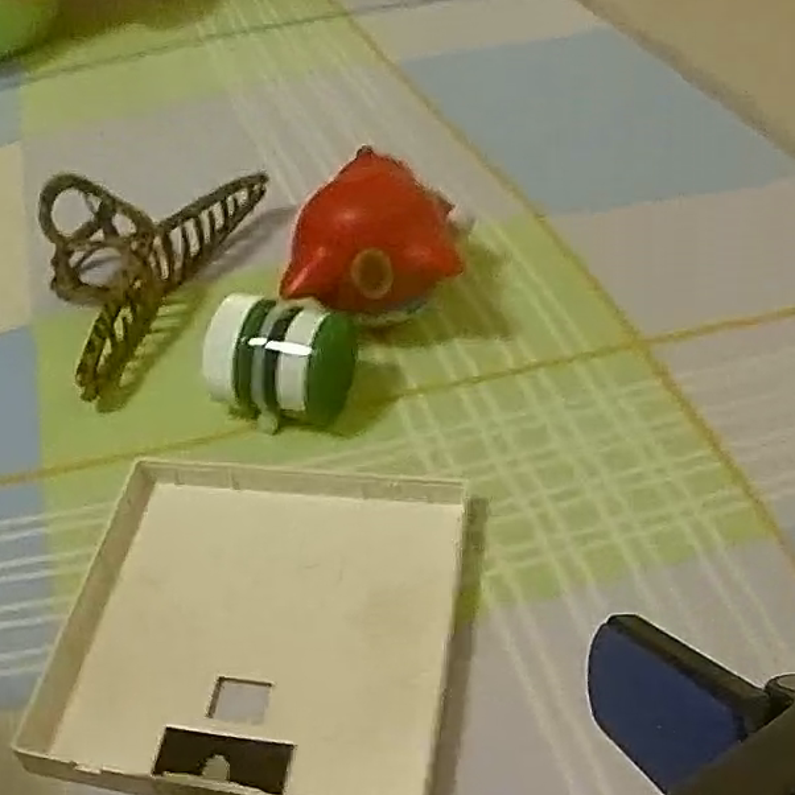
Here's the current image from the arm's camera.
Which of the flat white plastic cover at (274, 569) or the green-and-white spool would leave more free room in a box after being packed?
the green-and-white spool
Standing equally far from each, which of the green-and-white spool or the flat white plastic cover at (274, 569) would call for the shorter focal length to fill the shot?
the flat white plastic cover
